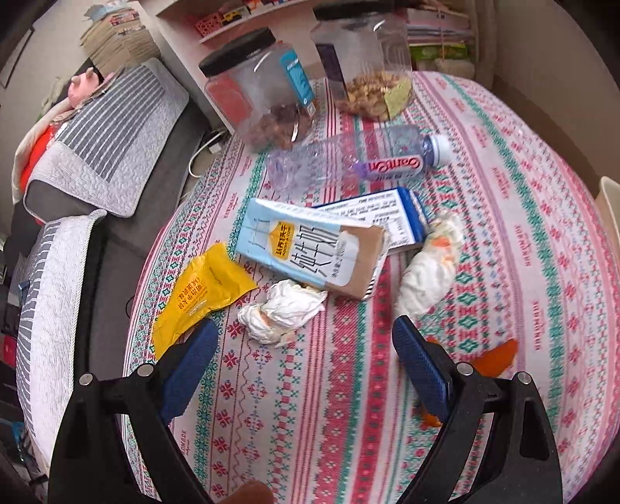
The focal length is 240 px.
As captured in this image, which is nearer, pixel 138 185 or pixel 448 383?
pixel 448 383

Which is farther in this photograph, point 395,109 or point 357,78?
point 395,109

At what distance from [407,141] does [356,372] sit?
19.7 centimetres

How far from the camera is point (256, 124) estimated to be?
0.258m

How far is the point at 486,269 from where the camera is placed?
0.152 meters

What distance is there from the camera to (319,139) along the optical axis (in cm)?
27.4

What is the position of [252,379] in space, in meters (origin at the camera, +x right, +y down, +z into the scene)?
(-0.044, 0.102, 0.177)

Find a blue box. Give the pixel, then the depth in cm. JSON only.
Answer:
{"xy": [372, 211], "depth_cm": 19.0}

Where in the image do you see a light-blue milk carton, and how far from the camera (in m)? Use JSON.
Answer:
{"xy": [310, 252], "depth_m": 0.167}

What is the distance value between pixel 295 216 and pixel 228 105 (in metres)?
0.184

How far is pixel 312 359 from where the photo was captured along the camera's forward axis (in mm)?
170

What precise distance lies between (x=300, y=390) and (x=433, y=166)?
229mm

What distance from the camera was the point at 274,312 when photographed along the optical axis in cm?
15.7

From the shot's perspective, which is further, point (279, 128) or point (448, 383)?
point (279, 128)

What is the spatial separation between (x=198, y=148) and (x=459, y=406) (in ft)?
3.587

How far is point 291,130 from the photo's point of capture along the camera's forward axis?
0.274m

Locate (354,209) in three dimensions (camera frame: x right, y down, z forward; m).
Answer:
(0.042, -0.040, 0.197)

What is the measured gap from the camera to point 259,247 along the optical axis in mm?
191

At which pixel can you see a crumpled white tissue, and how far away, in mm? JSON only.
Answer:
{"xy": [281, 310], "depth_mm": 155}

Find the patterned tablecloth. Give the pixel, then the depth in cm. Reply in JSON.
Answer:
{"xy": [341, 407], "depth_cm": 14.8}

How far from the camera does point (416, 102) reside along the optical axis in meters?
0.261

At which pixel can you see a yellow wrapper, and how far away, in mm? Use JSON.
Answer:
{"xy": [202, 289], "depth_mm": 226}
